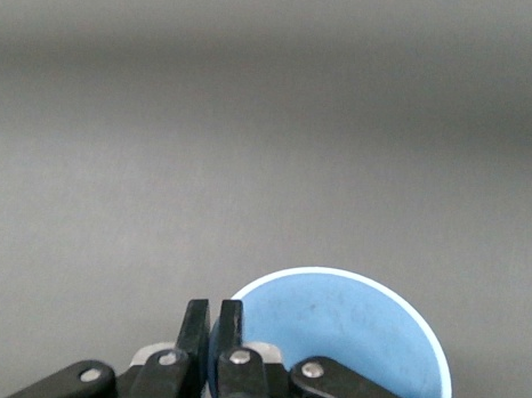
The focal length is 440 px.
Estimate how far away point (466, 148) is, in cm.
33.5
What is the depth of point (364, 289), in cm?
15.7
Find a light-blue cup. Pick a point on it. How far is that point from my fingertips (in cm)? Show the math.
Where the fingertips would meet: at (216, 345), depth ~ 16.4 cm
Light-blue cup: at (315, 310), depth ~ 16.7 cm
Forward = object depth - fingertip depth = 16.7 - 16.4 = 0.3 cm
Right of the fingertips ~ 3.7 cm
Down from the fingertips ~ -1.2 cm
Distance = sqrt(forward**2 + right**2 + down**2) = sqrt(0.3**2 + 3.7**2 + (-1.2)**2) = 3.9 cm
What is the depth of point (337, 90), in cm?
37.1
